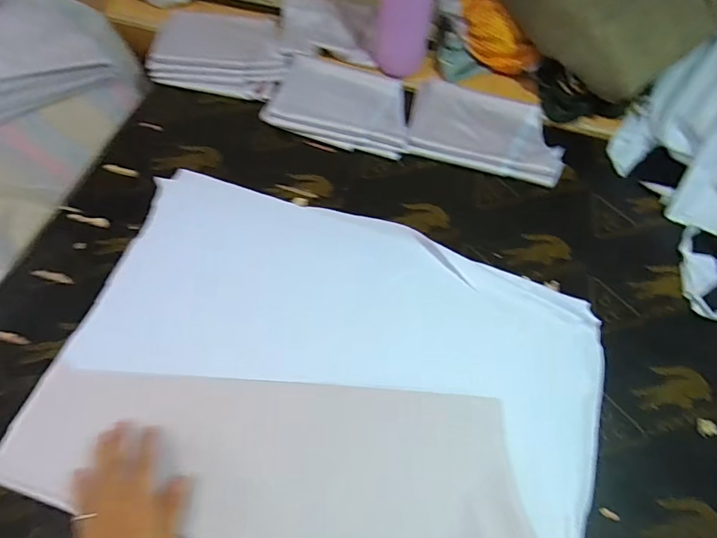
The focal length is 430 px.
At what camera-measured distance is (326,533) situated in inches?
20.48

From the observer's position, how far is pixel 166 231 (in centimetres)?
62.5

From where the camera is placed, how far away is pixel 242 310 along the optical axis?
2.033 ft

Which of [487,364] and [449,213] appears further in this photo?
[449,213]

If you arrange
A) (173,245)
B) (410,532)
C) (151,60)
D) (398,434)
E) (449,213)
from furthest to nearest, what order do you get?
(151,60) > (449,213) > (173,245) > (398,434) > (410,532)

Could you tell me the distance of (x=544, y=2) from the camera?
70.0cm

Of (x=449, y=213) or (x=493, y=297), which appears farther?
(x=449, y=213)

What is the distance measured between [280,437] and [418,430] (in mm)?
184

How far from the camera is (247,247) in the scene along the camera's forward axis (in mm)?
636

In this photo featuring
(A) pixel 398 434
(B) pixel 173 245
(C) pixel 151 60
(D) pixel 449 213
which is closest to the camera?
(A) pixel 398 434

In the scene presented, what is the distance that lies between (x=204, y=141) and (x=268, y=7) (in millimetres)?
351

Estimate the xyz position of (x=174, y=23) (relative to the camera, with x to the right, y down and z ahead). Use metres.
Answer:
(-0.351, -0.468, 0.825)

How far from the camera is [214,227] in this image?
2.085ft

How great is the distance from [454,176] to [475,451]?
430 mm

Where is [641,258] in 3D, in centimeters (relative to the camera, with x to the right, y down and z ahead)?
(44.5, -1.6, 66.7)

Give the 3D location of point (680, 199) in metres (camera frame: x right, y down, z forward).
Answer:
(0.525, -0.113, 0.690)

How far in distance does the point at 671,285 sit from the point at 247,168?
69.7cm

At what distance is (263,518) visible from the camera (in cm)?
53.3

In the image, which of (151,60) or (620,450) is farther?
(151,60)

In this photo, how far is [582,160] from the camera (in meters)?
0.764

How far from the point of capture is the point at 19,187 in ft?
2.338

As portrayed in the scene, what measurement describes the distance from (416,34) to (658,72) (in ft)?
1.322

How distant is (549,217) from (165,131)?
0.658 meters
